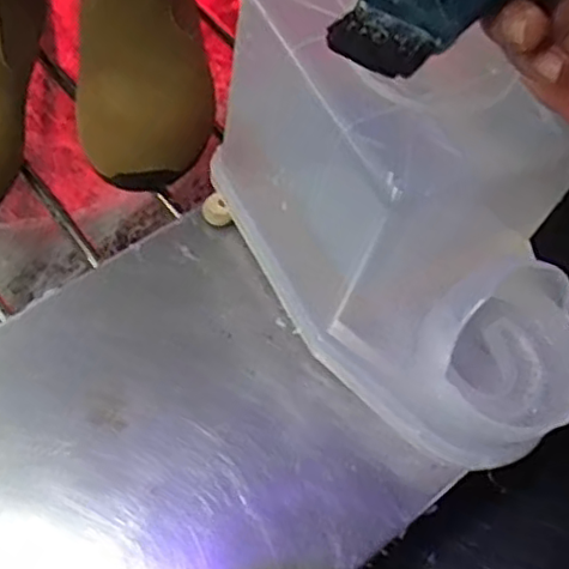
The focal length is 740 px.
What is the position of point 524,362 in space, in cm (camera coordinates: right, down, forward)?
(13.4, 4.4, 42.1)

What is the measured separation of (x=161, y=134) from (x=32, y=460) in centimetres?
23.0

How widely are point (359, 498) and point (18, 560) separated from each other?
187 millimetres

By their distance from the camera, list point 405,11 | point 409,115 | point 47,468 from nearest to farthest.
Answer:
point 405,11
point 409,115
point 47,468

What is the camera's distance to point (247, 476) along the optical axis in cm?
41.6

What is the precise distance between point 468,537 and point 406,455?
0.107m

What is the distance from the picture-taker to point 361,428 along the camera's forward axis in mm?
436

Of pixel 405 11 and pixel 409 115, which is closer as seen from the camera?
pixel 405 11

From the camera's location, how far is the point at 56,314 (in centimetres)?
44.9

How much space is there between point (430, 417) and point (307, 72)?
19.6cm

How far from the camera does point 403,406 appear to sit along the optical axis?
0.421 meters

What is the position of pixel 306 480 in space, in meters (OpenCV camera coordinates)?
(0.012, 0.112, 0.419)

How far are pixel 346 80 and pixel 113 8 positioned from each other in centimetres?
23.8

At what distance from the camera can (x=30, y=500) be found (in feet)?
1.296

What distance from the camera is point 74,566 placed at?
381 millimetres

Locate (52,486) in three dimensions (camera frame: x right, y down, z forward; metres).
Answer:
(-0.128, 0.112, 0.400)

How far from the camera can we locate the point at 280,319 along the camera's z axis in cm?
46.2

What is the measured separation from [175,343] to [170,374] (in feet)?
0.068

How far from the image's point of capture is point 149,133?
0.500 meters

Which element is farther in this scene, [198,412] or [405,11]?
[198,412]

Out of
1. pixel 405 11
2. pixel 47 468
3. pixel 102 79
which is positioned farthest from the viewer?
pixel 102 79

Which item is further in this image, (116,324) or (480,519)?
(480,519)

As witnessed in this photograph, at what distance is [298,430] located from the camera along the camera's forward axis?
43.1 cm
